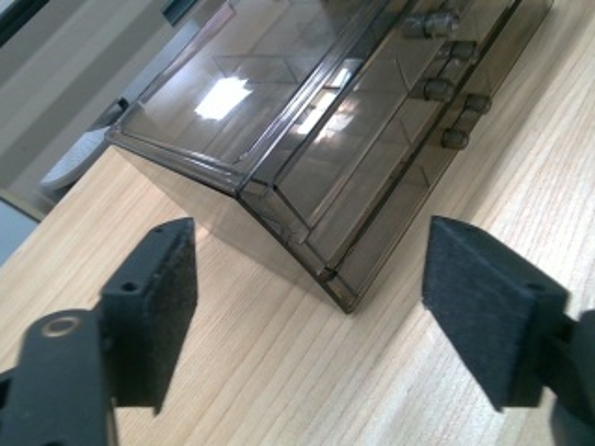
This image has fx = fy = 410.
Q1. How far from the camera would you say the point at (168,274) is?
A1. 3.2 inches.

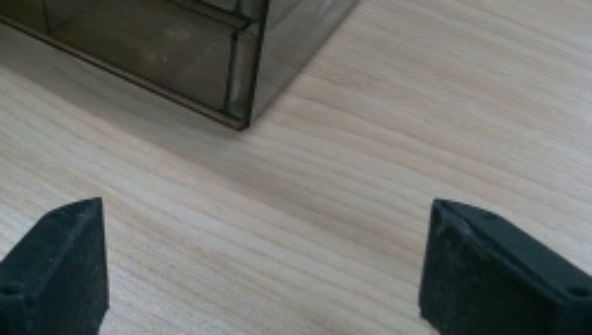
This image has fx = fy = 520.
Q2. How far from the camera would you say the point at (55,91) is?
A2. 6.4 inches.

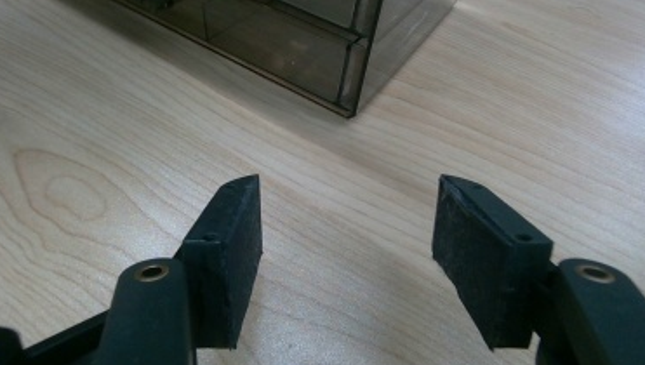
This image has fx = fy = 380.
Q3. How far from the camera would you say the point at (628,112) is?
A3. 7.3 inches.

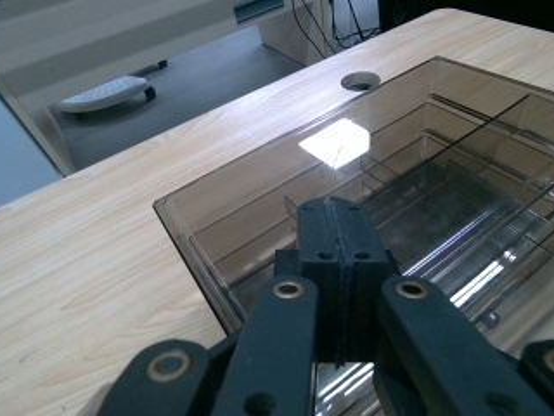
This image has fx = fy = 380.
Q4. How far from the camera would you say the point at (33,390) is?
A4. 10.1 inches.

